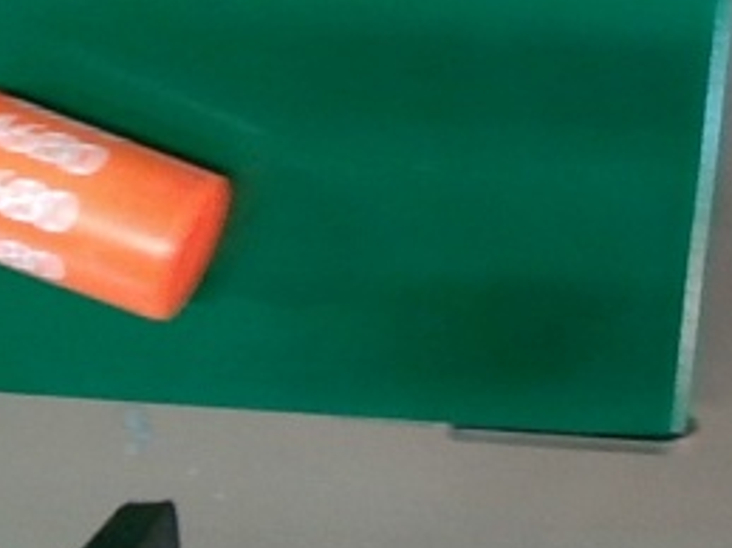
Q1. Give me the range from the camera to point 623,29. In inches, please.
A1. 12 inches

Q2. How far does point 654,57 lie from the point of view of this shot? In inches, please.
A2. 12 inches

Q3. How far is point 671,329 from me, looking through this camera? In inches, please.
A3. 14 inches

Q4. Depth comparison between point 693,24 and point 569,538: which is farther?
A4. Point 569,538

